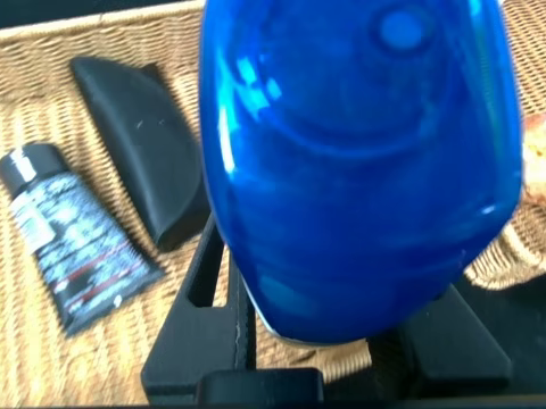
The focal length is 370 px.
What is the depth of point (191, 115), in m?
0.333
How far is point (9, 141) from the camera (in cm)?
31.2
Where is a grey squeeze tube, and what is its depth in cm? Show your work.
Pixel: (82, 244)
Edges: (10, 151), (119, 307)
Size in pixels = sqrt((119 - 10)^2 + (307 - 151)^2) = 190 px
Physical size ≈ 13.4 cm
Distance = focal length * physical size / size in pixels = 370 * 13.4 / 190 = 26.1 cm
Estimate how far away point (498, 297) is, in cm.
29.4
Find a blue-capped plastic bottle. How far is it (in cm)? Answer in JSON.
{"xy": [355, 170], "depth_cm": 5.1}
